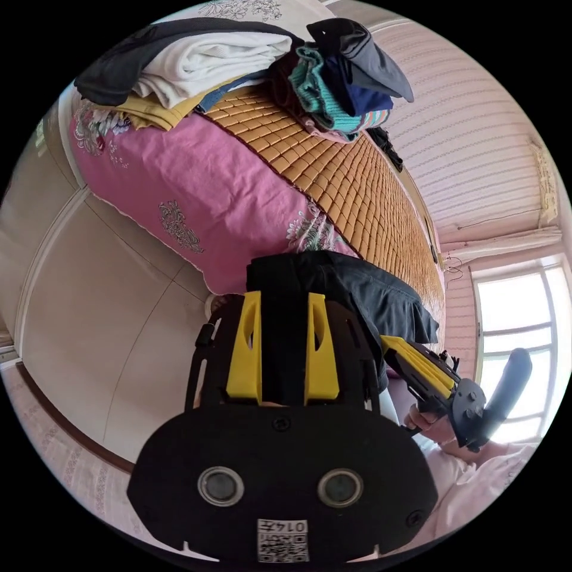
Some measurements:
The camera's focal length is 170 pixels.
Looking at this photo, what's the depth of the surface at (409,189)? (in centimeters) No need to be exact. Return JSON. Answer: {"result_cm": 97}
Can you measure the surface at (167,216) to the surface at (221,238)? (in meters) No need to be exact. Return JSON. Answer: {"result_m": 0.14}
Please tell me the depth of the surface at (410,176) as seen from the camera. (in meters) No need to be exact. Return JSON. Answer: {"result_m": 1.26}
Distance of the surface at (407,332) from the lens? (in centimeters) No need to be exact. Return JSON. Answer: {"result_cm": 42}
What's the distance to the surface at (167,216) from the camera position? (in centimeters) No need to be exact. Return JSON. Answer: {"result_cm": 25}
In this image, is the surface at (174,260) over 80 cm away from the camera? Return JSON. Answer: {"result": false}
